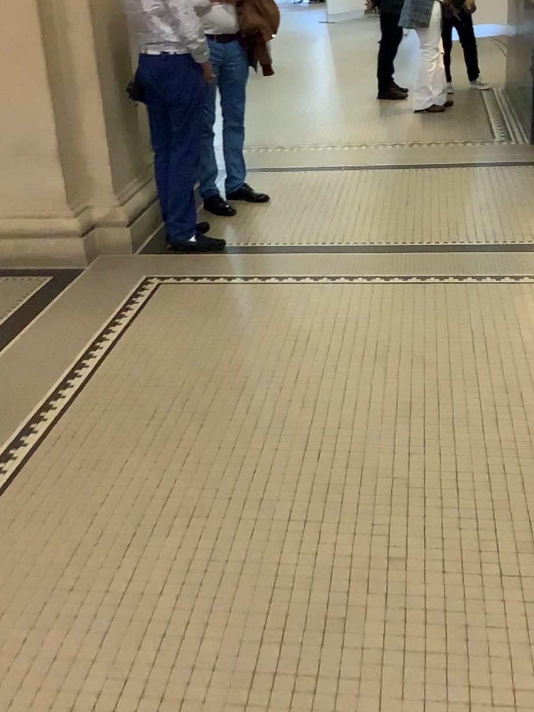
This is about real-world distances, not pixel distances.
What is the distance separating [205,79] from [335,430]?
2211mm

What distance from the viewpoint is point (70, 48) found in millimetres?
4271

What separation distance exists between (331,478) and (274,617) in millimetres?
583

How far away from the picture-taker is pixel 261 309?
3869 millimetres

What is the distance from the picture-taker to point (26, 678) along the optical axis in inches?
80.4

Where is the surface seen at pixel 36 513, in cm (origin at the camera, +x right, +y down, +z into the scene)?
(-64, 43, 260)

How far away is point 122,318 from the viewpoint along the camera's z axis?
3.87m

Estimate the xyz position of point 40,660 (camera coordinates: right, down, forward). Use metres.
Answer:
(-0.49, 0.66, 2.09)

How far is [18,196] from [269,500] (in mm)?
2552

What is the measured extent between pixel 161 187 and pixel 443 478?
2.45 metres

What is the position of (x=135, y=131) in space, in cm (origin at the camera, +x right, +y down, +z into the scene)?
(-71, -121, 491)

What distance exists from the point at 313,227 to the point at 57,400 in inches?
79.7

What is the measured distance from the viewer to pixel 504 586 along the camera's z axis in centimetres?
220

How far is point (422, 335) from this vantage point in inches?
139

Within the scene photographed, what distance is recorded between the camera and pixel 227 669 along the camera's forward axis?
2.02 metres

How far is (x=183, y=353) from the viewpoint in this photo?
11.5ft

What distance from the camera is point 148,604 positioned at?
7.32ft

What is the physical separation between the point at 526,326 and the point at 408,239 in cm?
115
